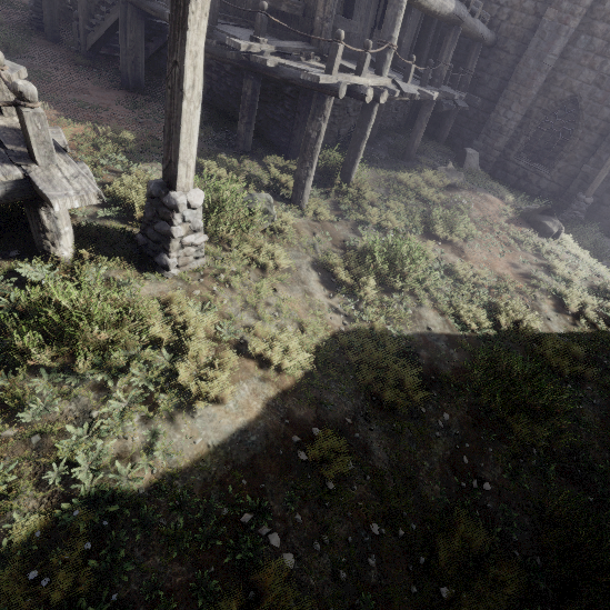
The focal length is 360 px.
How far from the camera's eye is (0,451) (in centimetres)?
295

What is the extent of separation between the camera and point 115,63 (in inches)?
499

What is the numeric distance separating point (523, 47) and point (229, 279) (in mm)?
17905

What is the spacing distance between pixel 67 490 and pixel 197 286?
9.55 ft

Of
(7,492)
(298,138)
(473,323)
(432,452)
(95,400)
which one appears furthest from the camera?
(298,138)

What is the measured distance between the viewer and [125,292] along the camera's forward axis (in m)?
4.36

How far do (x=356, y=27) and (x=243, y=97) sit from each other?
15.3ft

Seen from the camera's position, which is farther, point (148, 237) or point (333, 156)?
point (333, 156)

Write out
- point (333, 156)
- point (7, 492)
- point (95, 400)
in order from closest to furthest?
point (7, 492), point (95, 400), point (333, 156)

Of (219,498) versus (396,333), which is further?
(396,333)

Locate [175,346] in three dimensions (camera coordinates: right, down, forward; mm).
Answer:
(-1573, 490, 4360)

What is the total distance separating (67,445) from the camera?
10.4 ft

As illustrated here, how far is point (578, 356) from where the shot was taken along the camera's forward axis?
698 cm

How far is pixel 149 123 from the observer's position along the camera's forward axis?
360 inches

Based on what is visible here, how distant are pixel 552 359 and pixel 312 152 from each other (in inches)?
257

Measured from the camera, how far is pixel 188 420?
12.3 ft

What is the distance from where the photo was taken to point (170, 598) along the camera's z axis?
276 cm

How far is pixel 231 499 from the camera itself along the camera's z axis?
339 cm

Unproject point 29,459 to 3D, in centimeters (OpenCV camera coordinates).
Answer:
(-227, 127, 303)

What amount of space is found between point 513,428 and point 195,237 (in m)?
5.71

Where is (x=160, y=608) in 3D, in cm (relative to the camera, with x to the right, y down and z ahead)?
(-103, 216, 264)

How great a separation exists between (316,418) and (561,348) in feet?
18.5

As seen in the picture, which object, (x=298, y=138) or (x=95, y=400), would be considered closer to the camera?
(x=95, y=400)
